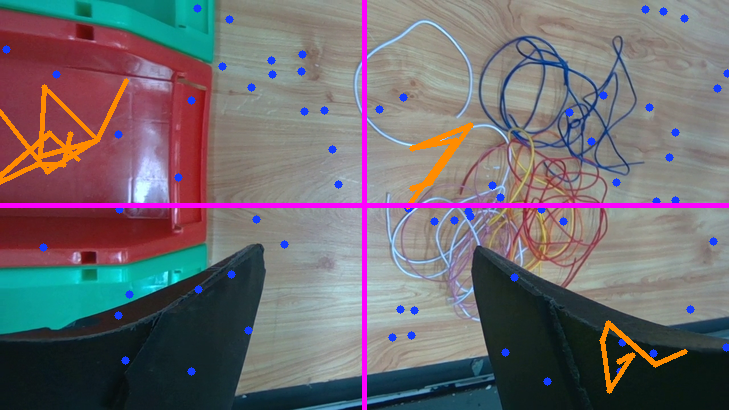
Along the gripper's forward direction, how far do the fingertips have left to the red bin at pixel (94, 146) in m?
~0.109 metres

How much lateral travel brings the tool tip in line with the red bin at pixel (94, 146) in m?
left by 0.187 metres

